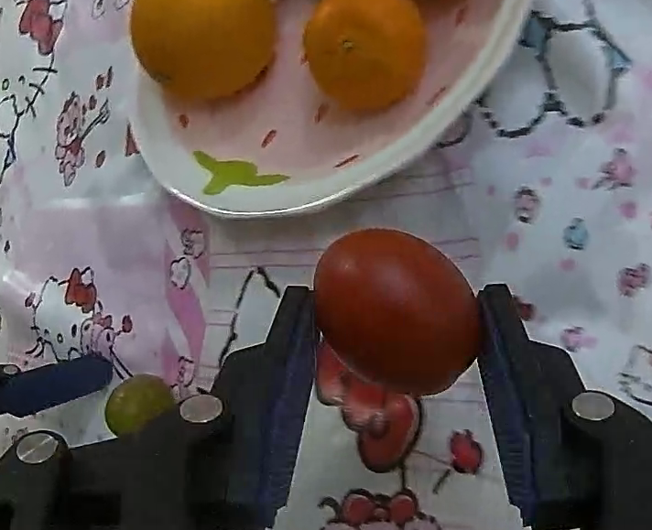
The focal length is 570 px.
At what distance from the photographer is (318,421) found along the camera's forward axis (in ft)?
0.642

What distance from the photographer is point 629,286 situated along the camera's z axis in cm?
14.6

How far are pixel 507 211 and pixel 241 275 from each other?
0.358ft

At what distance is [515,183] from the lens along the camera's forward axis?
0.166m

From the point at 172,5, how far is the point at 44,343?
184 millimetres

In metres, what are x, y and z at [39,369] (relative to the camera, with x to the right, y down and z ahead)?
(-0.126, 0.050, 0.225)

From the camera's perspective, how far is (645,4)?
148 millimetres

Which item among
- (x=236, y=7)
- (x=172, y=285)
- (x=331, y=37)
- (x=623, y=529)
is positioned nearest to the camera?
(x=623, y=529)

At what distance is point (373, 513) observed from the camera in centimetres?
17.5

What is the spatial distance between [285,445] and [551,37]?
0.149m

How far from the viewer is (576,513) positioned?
6.8 centimetres

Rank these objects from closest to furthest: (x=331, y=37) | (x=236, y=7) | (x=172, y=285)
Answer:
(x=331, y=37) < (x=236, y=7) < (x=172, y=285)

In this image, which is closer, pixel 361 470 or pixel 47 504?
pixel 47 504

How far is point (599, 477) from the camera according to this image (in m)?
0.068

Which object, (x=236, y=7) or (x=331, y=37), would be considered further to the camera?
(x=236, y=7)

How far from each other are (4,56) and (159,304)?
0.724 ft

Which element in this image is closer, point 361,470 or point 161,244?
point 361,470

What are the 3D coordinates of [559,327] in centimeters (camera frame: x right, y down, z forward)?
(6.8, 2.0, 15.7)

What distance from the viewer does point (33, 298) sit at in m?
0.280

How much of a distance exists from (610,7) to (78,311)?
0.885 ft

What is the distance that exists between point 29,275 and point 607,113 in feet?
0.961

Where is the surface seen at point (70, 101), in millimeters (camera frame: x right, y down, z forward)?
(-152, -89, 298)

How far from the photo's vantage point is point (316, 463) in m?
0.191
